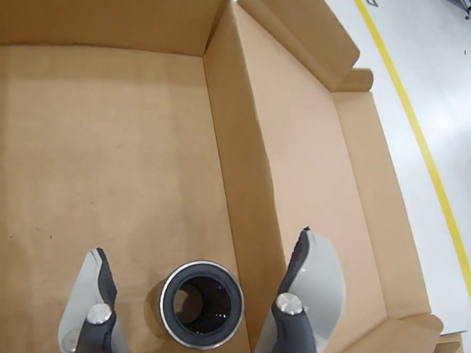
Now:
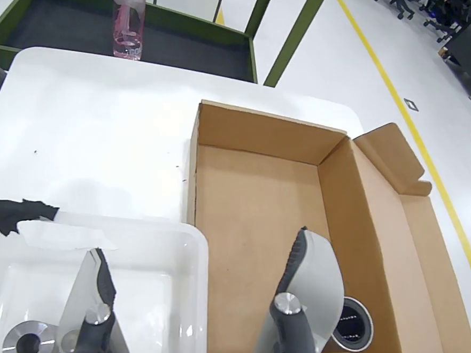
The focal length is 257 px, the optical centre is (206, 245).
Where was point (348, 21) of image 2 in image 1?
out of view
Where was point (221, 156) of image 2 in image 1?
[36, 58]
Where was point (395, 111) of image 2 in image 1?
[350, 4]
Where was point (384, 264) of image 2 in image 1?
[276, 196]
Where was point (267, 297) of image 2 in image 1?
[119, 267]
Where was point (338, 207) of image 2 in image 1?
[225, 116]
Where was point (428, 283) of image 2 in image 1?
[366, 208]
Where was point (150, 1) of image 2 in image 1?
out of view
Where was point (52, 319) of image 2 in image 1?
out of view
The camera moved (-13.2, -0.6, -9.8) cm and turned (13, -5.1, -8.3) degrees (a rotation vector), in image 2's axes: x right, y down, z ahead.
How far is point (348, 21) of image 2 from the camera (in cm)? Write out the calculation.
Same point in image 1: out of view, so can't triangulate
Depth ≈ 217.3 cm
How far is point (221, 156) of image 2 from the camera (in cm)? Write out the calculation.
Same point in image 1: (36, 58)
Lens distortion: too large to triangulate
Depth ≈ 36.7 cm
